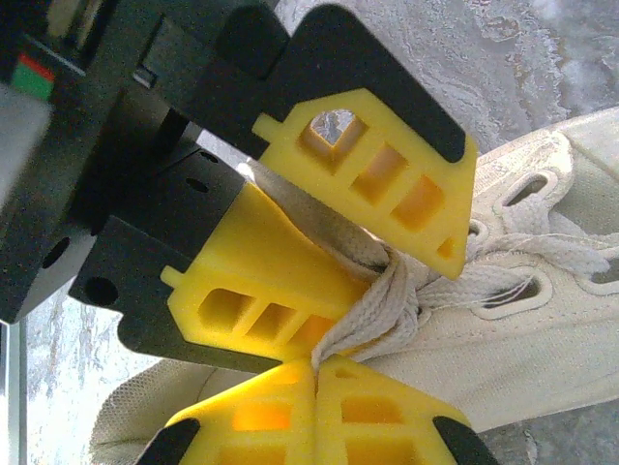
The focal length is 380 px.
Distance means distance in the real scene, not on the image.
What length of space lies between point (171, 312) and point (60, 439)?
0.875ft

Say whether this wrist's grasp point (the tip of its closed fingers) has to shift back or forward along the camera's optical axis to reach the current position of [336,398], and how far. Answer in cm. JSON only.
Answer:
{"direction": "back", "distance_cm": 2.3}

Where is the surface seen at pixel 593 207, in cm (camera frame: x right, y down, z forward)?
(8.8, -0.8, 11.6)

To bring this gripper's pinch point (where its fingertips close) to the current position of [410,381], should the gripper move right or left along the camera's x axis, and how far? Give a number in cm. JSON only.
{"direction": "right", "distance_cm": 2.7}

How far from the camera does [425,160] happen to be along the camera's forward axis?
0.071 metres

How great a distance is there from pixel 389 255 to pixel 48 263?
0.245 feet

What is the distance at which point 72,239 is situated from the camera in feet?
0.231

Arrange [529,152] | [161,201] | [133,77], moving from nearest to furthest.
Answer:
[133,77] < [161,201] < [529,152]

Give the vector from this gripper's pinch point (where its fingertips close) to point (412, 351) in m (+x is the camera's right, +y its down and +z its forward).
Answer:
(0.027, -0.003, 0.011)

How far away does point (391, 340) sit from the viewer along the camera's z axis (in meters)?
0.097

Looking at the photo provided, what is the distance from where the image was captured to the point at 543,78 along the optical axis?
0.194 meters

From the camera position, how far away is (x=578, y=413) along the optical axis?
0.137m

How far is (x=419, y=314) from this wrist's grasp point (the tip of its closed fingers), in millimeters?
36

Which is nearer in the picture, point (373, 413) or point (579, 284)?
point (373, 413)

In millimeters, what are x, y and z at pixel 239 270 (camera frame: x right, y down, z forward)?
(-14, 7, 74)

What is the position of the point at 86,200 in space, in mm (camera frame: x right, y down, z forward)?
(-39, -6, 66)

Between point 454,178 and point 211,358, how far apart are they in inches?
2.55

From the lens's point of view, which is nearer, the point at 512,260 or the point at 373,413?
the point at 373,413

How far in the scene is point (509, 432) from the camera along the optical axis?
0.144m

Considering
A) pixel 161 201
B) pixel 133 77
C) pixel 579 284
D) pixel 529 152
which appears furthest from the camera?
pixel 529 152

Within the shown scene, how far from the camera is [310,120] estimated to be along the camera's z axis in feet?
0.200

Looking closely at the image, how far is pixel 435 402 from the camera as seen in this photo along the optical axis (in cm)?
6.8

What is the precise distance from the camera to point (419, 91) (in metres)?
0.063

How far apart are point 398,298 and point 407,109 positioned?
1.89 inches

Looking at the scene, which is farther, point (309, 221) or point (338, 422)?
point (309, 221)

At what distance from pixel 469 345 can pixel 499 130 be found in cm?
13.5
